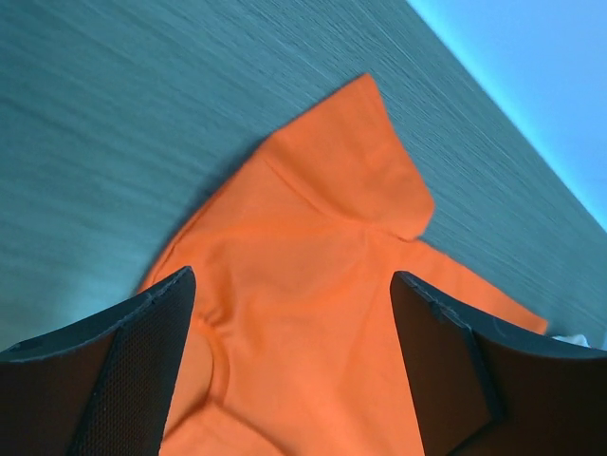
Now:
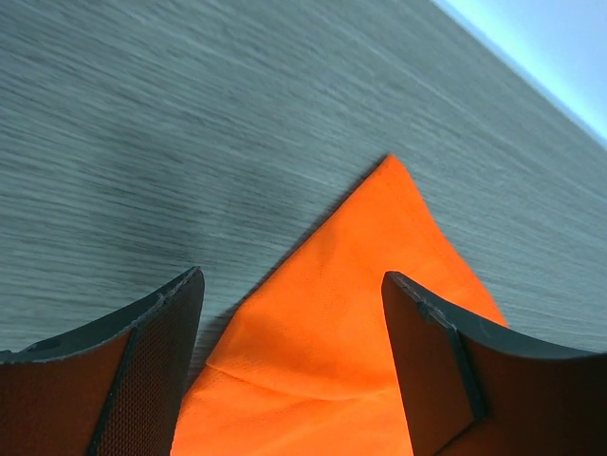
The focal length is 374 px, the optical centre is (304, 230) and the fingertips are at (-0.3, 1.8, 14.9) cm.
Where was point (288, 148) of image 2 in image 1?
[309, 50]
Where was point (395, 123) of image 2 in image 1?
[370, 56]
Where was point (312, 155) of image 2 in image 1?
[321, 59]
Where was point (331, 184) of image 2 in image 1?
[330, 80]
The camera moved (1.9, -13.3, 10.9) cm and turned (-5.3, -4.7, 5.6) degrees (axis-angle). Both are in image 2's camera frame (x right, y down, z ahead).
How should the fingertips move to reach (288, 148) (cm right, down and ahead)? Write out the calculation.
In image 1: (309, 50)
Lens distortion: small
Without the rotation = (309, 50) rotated by (5.3, 4.7, -5.6) degrees = (320, 4)
Parallax in y = 4 − 148 = -144 px
Pixels from centre = 4 − 230 = -226 px
Depth = (focal length × move down − pixels from centre × move ahead) ÷ parallax = (374 × (-13.3) − (-226) × 10.9) ÷ (-144) = (-4974.2 − (-2463.4)) ÷ (-144) = -2510.8 ÷ (-144) = 17.4 cm
Right of the camera = (x − centre x) × depth ÷ focal length = (288 − 304) × 17.4 ÷ 374 = -0.7 cm
Down from the camera = (y − centre y) × depth ÷ focal length = (148 − 230) × 17.4 ÷ 374 = -3.8 cm
Offset = (right, down, depth) − fingertips = (-0.7, -3.8, 17.4) − (-0.3, 1.8, 14.9) = (-0.4, -5.6, 2.5) cm
Would closing now pinch that exact spot? no
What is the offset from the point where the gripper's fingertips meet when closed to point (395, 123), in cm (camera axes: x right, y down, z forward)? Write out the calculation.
In image 1: (370, 56)
Lens distortion: small
Without the rotation = (370, 56) rotated by (5.3, 4.7, -5.6) degrees = (386, 1)
Parallax in y = 1 − 123 = -122 px
Pixels from centre = 1 − 230 = -229 px
Depth = (focal length × move down − pixels from centre × move ahead) ÷ parallax = (374 × (-13.3) − (-229) × 10.9) ÷ (-122) = (-4974.2 − (-2496.1)) ÷ (-122) = -2478.1 ÷ (-122) = 20.3 cm
Right of the camera = (x − centre x) × depth ÷ focal length = (395 − 304) × 20.3 ÷ 374 = 4.9 cm
Down from the camera = (y − centre y) × depth ÷ focal length = (123 − 230) × 20.3 ÷ 374 = -5.8 cm
Offset = (right, down, depth) − fingertips = (4.9, -5.8, 20.3) − (-0.3, 1.8, 14.9) = (5.2, -7.6, 5.4) cm
Would closing now pinch that exact spot? no
